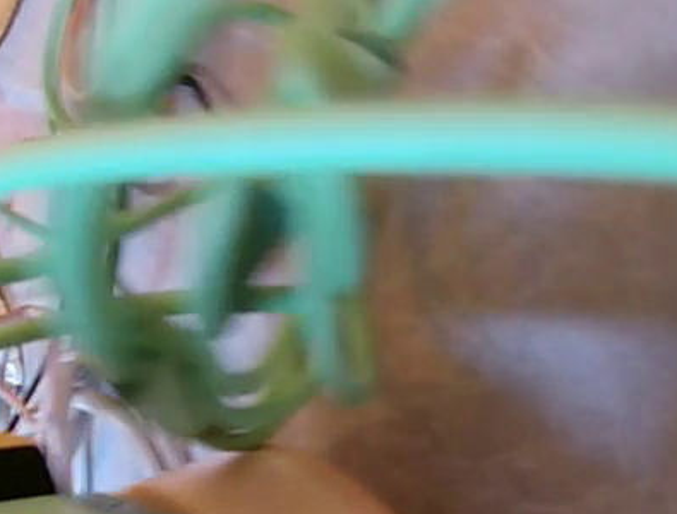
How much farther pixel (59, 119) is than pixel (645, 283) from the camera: 18.8 cm.
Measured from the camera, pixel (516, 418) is 11.4 cm away.
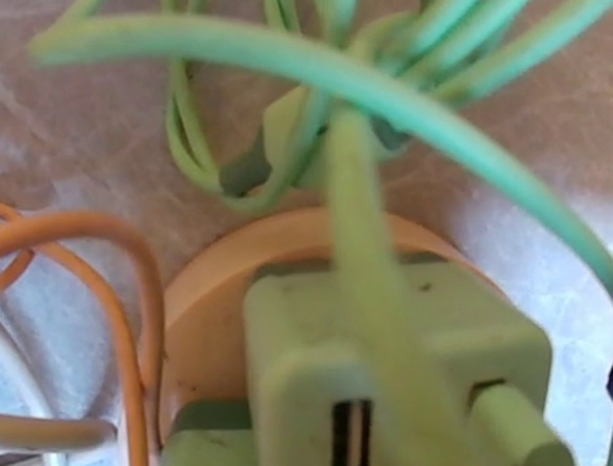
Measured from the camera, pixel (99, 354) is 13.7 cm away.
